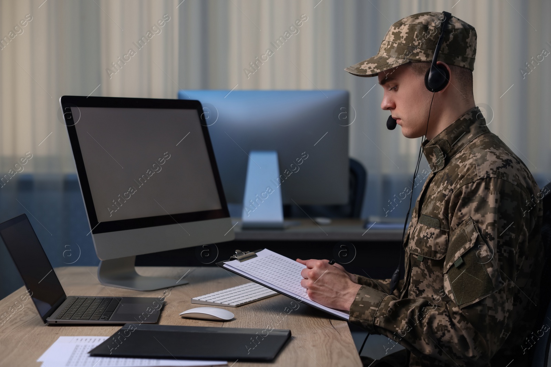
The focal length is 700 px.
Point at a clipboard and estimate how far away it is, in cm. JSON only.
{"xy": [273, 287], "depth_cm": 146.1}
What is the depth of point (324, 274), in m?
1.470
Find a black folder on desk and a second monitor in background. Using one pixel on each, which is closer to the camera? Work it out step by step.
Black folder on desk: at (193, 343), depth ≈ 127.6 cm
Second monitor in background: at (282, 135), depth ≈ 223.9 cm
Compare the depths: 127.6 < 223.9
Closer to the camera: black folder on desk
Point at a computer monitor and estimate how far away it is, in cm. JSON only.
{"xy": [144, 181], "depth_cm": 170.4}
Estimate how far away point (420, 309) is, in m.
1.353
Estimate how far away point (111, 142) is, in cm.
166.3
